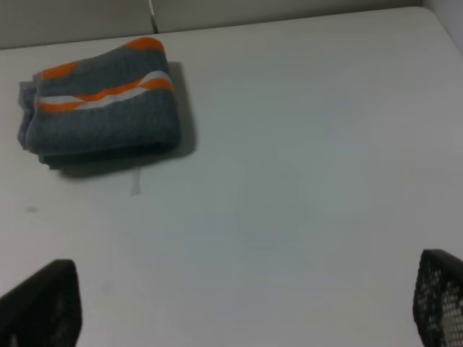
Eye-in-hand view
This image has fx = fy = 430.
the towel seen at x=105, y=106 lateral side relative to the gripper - left
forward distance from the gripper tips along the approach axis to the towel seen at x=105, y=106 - 399 millimetres
